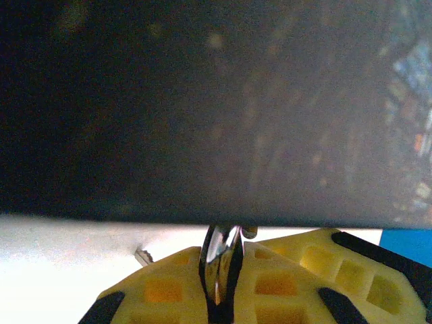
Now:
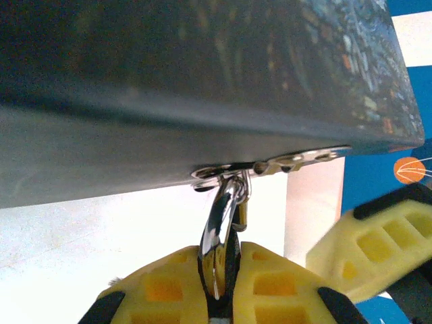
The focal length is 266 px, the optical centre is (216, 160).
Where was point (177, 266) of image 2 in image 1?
on the gripper
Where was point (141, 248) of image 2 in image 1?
hidden
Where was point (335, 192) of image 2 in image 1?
hidden
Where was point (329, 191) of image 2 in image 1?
hidden
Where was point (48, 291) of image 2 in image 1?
[126, 268]
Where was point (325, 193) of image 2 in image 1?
hidden
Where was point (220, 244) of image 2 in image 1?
moved
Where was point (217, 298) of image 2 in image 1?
on the gripper
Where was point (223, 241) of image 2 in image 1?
moved
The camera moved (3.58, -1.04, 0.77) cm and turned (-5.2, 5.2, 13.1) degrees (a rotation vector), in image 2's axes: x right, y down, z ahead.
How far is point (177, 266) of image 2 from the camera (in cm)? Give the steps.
Match in image 1: it moves with the camera, so can't triangulate
Depth by eye ≈ 7.4 cm
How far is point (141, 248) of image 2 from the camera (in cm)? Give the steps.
Match in image 1: hidden, so can't triangulate
Depth by eye ≈ 18.6 cm
